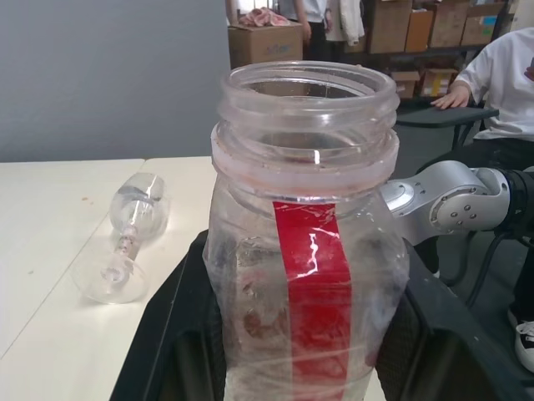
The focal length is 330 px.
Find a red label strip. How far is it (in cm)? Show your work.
Position in the image: (318, 273)
Edge pixels: (290, 303), (351, 296)
Span in the image = √((351 − 290)² + (303 − 296)²) = 61 px
True span ≈ 1.1 cm
Depth = focal length × true span ÷ span in the image = 330 × 1.1 ÷ 61 = 6.0 cm
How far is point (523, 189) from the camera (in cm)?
28.0
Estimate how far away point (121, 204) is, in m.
0.377
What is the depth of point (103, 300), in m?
0.320
